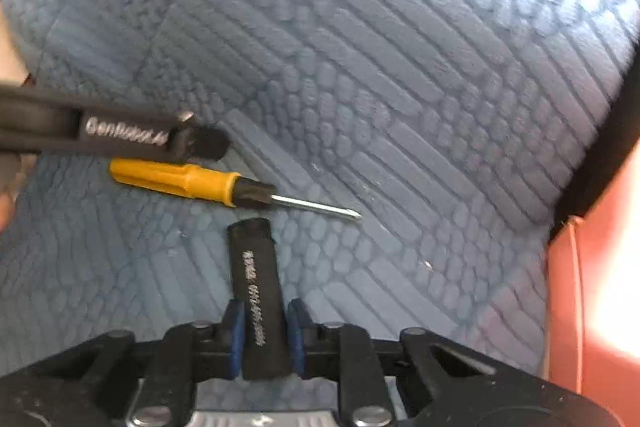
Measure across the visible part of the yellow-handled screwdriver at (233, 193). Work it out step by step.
True size ≈ 1.8 cm
Edges: (231, 208), (238, 173)
Size in the image = √((238 − 231)² + (208 − 173)²) = 36 px
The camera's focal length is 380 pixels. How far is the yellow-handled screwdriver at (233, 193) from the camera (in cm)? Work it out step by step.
Depth = focal length × true size / size in the image = 380 × 1.8 / 36 = 19.0 cm
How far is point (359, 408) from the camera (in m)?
0.06
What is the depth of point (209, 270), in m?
0.20
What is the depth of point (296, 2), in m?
0.12
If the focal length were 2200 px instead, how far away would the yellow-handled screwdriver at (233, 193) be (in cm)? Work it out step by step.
Depth = focal length × true size / size in the image = 2200 × 1.8 / 36 = 110.0 cm
